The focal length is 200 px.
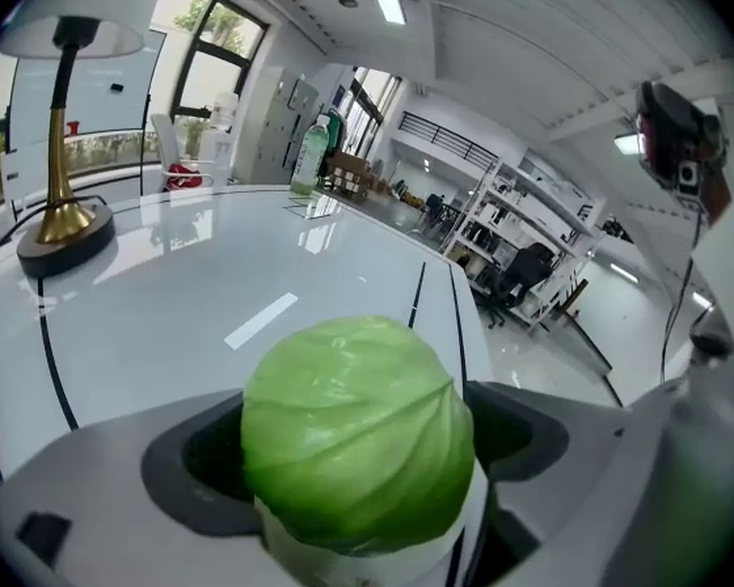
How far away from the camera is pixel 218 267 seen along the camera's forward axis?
0.603ft

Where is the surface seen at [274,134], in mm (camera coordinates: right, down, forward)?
(-1202, -2098, 2046)

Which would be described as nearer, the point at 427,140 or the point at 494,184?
the point at 494,184

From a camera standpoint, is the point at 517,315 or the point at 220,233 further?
the point at 517,315

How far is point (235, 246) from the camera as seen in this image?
222 mm

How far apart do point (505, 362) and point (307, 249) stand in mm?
2292

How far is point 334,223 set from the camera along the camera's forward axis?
1.373 feet

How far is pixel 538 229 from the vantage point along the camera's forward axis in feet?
7.688

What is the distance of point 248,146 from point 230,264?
9.588 ft

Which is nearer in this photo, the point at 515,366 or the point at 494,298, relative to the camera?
the point at 515,366

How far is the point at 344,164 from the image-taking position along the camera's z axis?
332.8 cm

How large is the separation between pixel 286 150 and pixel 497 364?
3.784 meters

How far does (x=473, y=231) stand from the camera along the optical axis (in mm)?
2721

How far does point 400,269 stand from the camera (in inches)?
14.19

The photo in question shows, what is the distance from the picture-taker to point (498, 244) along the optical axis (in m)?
2.672

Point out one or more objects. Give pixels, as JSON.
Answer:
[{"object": "white dish", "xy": [336, 568]}, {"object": "cabbage", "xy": [357, 430]}, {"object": "brass-base lamp", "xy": [60, 214]}]

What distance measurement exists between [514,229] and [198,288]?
3.247 m

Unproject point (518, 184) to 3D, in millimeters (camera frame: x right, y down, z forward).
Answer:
(2230, -1611, 2299)
